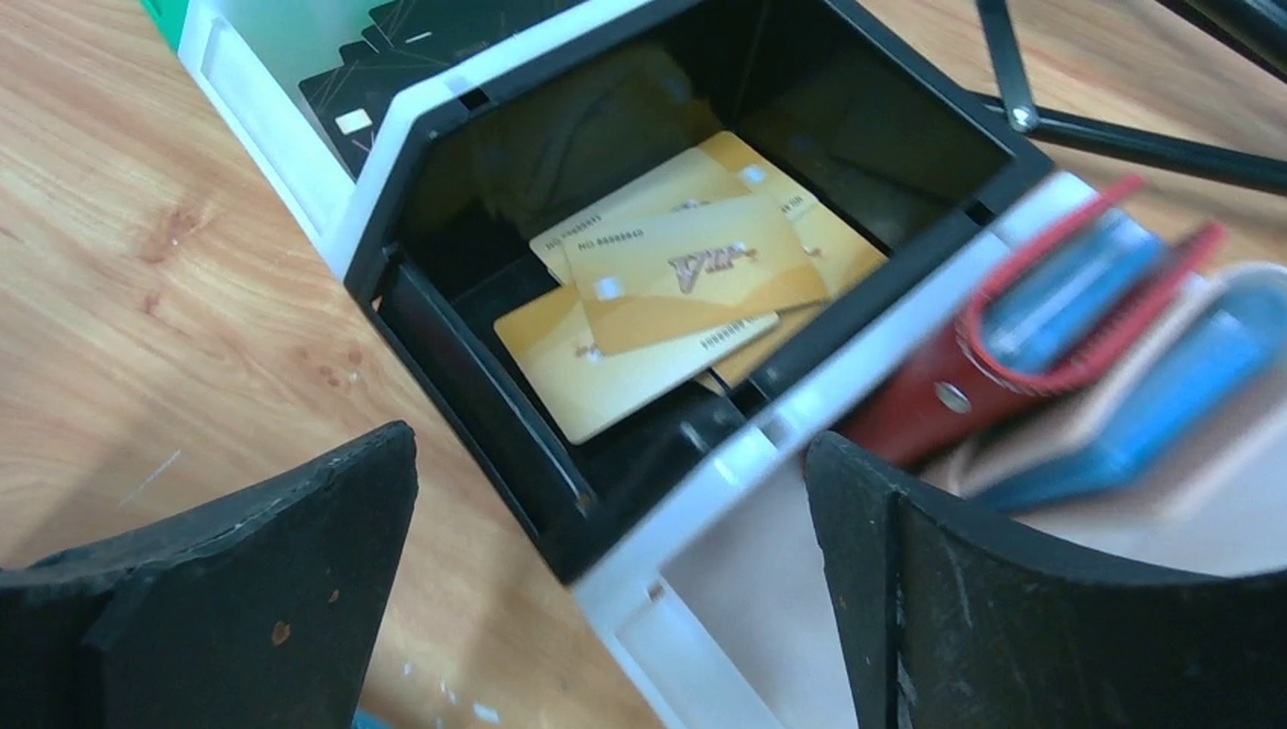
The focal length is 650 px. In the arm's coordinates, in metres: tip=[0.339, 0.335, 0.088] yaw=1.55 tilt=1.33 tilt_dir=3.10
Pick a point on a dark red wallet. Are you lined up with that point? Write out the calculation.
Dark red wallet: pixel (949, 394)
Spot straight below the gripper: (603, 512)
Gap right in the image ≈ 0.074 m
Gap up in the image ≈ 0.007 m
Image right, in the arm's axes = (cos(yaw), sin(yaw)) = (cos(1.55), sin(1.55)) = (0.021, 1.000)
Image up, in the arm's axes = (-sin(yaw), cos(yaw)) = (-1.000, 0.021)
Move = gap right * image right + gap up * image up = 0.074 * (0.021, 1.000) + 0.007 * (-1.000, 0.021) = (-0.005, 0.074) m
Target = tip + move = (0.339, 0.335) + (-0.005, 0.074) = (0.334, 0.409) m
Length of the move = sqrt((-0.005)^2 + 0.074^2) = 0.074 m
Lined up (within 0.02 m)? 0.074 >= 0.02, so no
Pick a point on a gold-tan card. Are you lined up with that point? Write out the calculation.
Gold-tan card: pixel (682, 272)
Spot straight below the gripper: (603, 512)
Gap right in the image ≈ 0.026 m
Gap up in the image ≈ 0.084 m
Image right, in the arm's axes = (cos(yaw), sin(yaw)) = (cos(1.55), sin(1.55)) = (0.021, 1.000)
Image up, in the arm's axes = (-sin(yaw), cos(yaw)) = (-1.000, 0.021)
Move = gap right * image right + gap up * image up = 0.026 * (0.021, 1.000) + 0.084 * (-1.000, 0.021) = (-0.083, 0.028) m
Target = tip + move = (0.339, 0.335) + (-0.083, 0.028) = (0.256, 0.363) m
Length of the move = sqrt((-0.083)^2 + 0.028^2) = 0.088 m
Lined up (within 0.02 m)? 0.088 >= 0.02, so no
